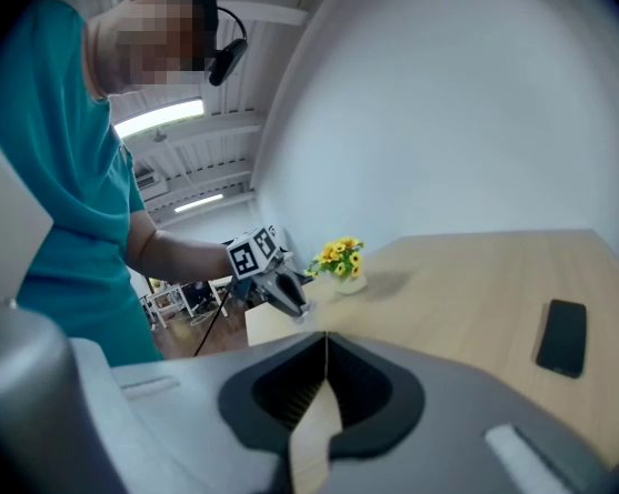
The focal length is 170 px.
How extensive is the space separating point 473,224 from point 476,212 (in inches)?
2.37

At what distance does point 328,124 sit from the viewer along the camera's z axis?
1224mm

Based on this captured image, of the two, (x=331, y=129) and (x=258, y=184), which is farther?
(x=258, y=184)

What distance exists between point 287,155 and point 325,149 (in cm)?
87.7

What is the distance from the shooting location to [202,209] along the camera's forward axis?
4410mm

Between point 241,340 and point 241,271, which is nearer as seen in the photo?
point 241,271

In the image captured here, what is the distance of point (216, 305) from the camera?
3305 mm

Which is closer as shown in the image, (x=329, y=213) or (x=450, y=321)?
(x=450, y=321)

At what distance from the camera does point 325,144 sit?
1355mm

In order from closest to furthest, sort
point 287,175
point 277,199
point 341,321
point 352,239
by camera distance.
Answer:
point 341,321 < point 352,239 < point 287,175 < point 277,199

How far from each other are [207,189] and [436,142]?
5339mm

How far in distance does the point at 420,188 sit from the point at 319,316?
2.772 ft

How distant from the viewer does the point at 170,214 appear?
411.2 centimetres

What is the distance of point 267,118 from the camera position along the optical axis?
1.928m

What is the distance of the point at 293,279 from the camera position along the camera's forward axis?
1.242 feet

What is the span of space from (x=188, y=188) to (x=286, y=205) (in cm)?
253.8

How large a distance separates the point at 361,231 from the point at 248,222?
175.93 inches

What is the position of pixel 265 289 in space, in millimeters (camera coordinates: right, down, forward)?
(-87, 81, 317)

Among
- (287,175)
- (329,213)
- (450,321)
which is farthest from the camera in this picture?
(287,175)

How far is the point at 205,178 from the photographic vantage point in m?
3.419

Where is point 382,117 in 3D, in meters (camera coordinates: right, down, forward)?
(0.413, -0.774, 0.800)

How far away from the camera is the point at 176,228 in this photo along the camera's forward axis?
4340 mm

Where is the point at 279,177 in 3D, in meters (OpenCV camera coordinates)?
(-0.481, -1.103, 2.558)
